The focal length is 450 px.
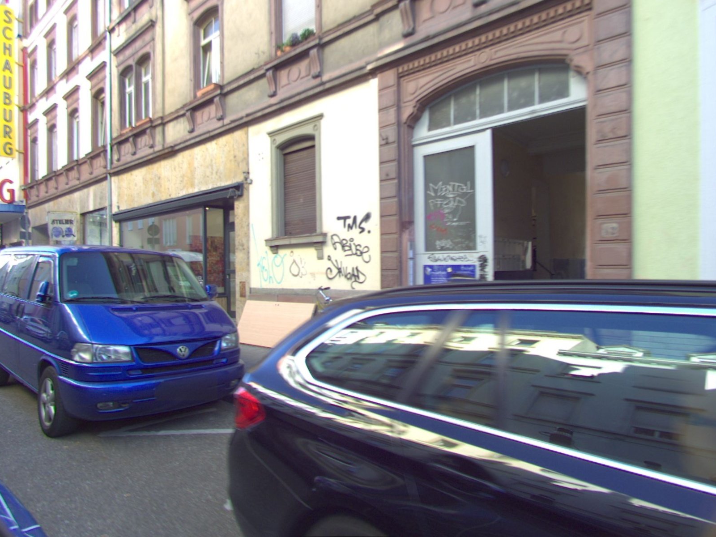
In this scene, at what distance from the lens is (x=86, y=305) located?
4.17m

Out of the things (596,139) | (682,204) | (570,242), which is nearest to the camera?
(682,204)

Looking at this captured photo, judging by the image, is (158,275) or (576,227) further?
(576,227)

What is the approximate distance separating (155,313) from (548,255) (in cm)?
1014

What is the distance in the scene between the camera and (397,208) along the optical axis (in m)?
6.51

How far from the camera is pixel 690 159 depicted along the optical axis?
4368mm

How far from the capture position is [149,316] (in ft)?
14.2

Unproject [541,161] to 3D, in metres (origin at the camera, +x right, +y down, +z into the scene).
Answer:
(4.56, -2.58, 11.19)

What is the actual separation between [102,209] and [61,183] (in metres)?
4.31

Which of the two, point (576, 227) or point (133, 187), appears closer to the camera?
point (133, 187)

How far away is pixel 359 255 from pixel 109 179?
33.2 feet

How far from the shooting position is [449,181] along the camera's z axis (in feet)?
25.2

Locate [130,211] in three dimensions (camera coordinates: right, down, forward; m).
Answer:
(-6.26, -1.53, 12.15)

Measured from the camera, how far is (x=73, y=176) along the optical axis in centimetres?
1577

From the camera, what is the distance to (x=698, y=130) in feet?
14.4

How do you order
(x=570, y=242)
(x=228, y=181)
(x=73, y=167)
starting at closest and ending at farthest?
(x=228, y=181) → (x=570, y=242) → (x=73, y=167)

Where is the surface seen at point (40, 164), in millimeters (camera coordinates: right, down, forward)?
(-13334, -4242, 18457)

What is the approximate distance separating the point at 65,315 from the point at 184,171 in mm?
7220

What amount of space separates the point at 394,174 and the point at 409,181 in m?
0.24

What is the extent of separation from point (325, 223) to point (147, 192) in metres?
6.75

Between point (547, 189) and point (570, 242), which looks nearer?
point (547, 189)

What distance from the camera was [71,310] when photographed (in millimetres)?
4107

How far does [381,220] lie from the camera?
6688mm
